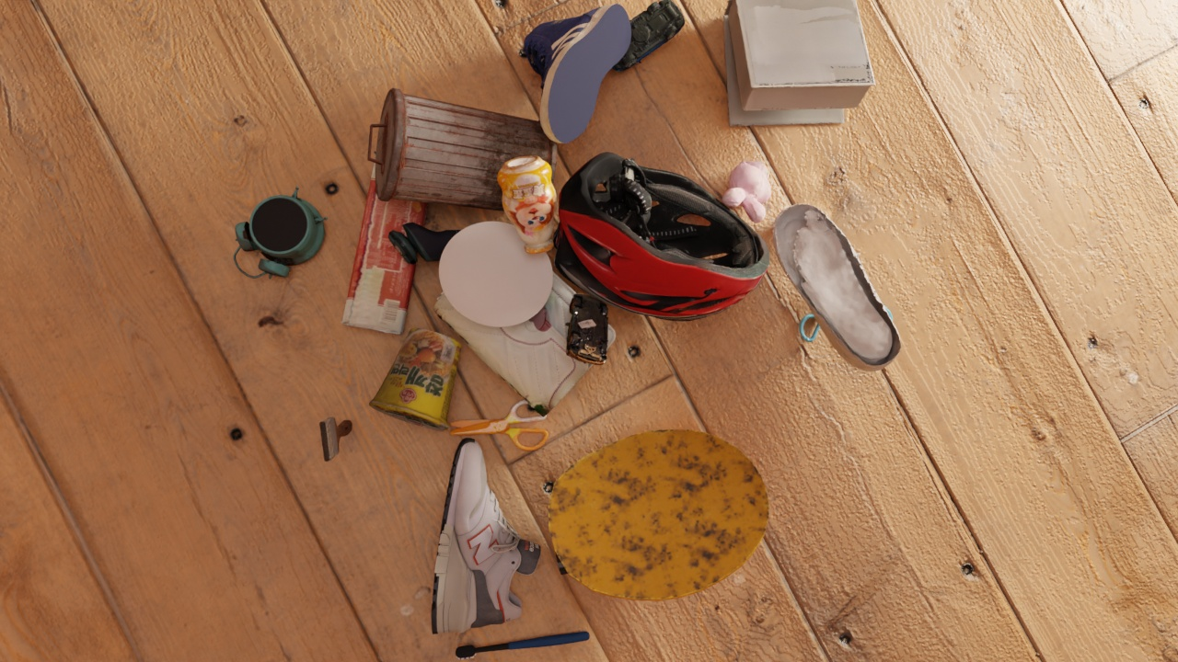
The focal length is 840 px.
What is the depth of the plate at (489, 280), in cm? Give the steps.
Endpoints: (438, 274), (554, 274)
True size ~ 13.7 cm
Apparent size = 554 - 438 = 116 px
Distance = focal length * true size / apparent size = 840 * 13.7 / 116 = 99.2 cm
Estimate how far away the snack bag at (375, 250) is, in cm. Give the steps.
Endpoints: (375, 165), (344, 324)
True size ~ 20.7 cm
Apparent size = sqrt((375 - 344)**2 + (324 - 165)**2) = 162 px
Distance = focal length * true size / apparent size = 840 * 20.7 / 162 = 107.3 cm
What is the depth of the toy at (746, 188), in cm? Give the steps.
Endpoints: (756, 161), (756, 223)
True size ~ 8.2 cm
Apparent size = 223 - 161 = 62 px
Distance = focal length * true size / apparent size = 840 * 8.2 / 62 = 111.1 cm
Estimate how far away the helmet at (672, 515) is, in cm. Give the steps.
Endpoints: (548, 515), (768, 515)
True size ~ 26.6 cm
Apparent size = 768 - 548 = 220 px
Distance = focal length * true size / apparent size = 840 * 26.6 / 220 = 101.6 cm
